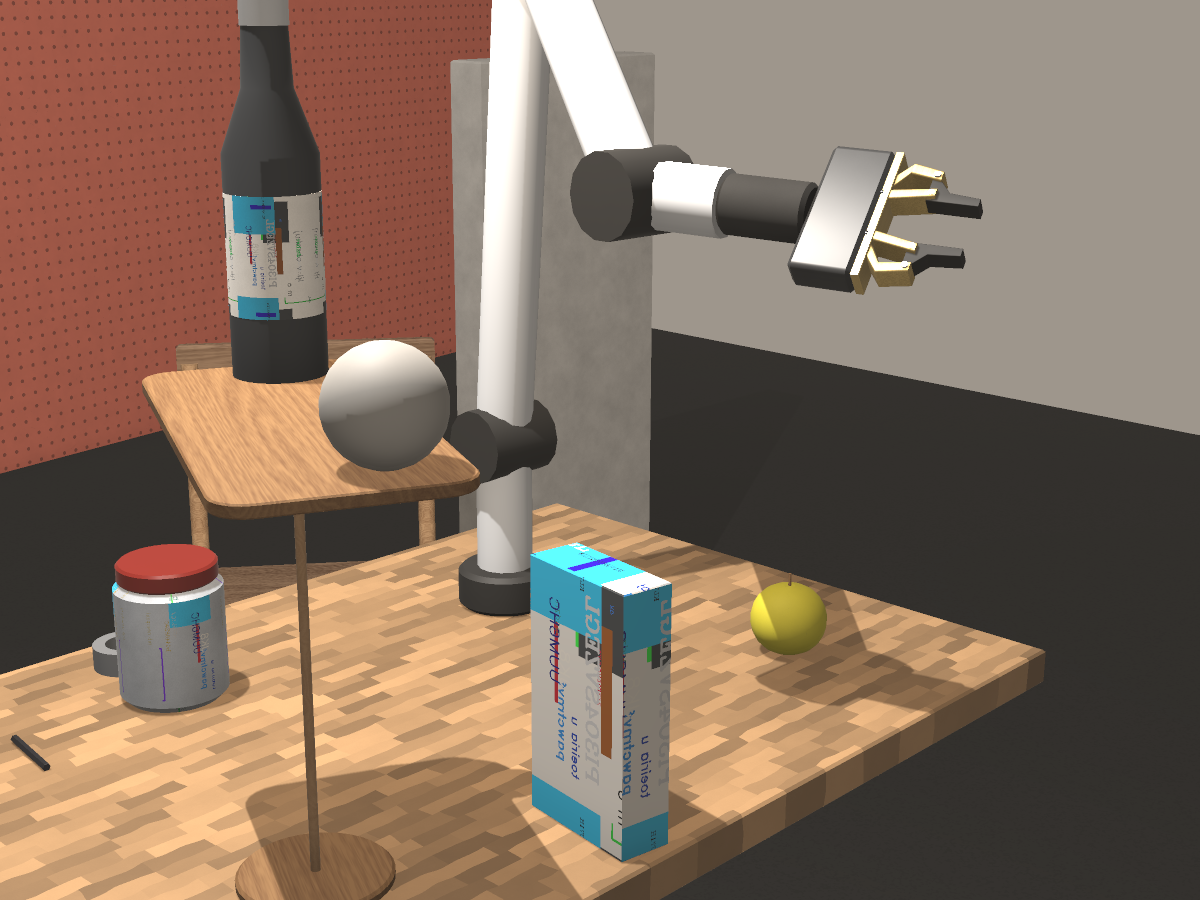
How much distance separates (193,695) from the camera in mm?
1287

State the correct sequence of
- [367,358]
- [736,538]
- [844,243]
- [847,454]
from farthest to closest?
[847,454], [736,538], [844,243], [367,358]

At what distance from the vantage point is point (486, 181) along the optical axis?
54.98 inches

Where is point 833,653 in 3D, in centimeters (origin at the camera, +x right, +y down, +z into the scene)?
(19.1, 16.7, 140.5)

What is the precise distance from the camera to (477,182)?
3.11 meters

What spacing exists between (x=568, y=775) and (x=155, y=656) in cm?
35.4

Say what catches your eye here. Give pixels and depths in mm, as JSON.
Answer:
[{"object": "box", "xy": [601, 698], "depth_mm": 1065}]

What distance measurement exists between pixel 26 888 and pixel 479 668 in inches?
16.68

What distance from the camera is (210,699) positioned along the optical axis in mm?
1298

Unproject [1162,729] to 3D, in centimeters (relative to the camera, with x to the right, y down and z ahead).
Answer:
(111.0, 55.2, 338.7)

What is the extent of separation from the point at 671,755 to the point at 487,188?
484 mm

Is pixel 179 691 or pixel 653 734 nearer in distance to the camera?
pixel 653 734

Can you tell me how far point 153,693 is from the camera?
1280mm

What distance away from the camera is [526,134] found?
136.8 centimetres

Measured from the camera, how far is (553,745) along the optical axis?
3.664 feet

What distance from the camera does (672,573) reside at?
5.206 feet

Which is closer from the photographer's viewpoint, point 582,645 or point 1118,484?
point 582,645

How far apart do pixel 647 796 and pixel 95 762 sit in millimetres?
407
